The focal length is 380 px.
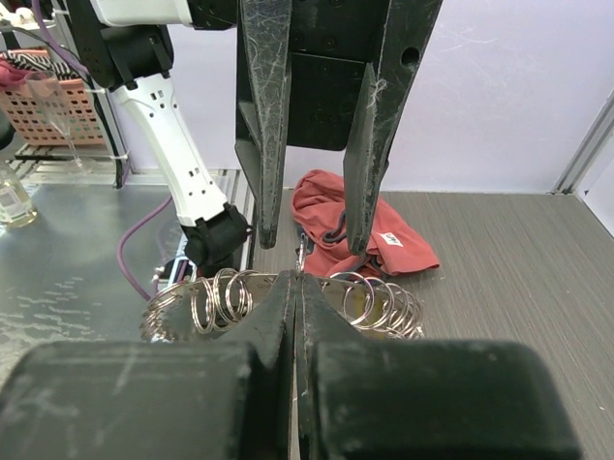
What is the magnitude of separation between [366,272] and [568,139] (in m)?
0.56

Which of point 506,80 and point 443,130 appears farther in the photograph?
point 443,130

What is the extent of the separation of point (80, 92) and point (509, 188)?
976mm

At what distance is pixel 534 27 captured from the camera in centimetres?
66.7

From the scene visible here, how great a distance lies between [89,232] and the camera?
708 millimetres

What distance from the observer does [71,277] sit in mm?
631

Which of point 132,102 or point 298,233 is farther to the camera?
point 298,233

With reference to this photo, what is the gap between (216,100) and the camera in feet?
2.49

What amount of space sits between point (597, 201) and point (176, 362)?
1.02 m

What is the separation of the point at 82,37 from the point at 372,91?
15.91 inches

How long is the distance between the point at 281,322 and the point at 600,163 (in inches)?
38.24

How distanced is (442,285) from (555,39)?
48.4 centimetres

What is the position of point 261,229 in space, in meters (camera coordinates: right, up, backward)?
(-0.017, 0.000, -0.147)

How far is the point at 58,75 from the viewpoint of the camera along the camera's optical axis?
2.468 ft

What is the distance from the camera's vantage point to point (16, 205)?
0.69 m

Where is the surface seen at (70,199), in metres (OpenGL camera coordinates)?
(-0.491, 0.062, -0.776)

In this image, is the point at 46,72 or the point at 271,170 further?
the point at 46,72

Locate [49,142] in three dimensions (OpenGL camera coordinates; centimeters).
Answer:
(-59.6, 20.2, -86.7)

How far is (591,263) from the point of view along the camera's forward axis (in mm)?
700

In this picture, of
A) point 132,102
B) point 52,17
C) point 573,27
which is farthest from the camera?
point 573,27

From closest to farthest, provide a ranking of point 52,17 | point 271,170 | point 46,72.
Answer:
1. point 271,170
2. point 52,17
3. point 46,72

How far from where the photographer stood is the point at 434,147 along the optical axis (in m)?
0.83

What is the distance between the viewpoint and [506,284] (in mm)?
658
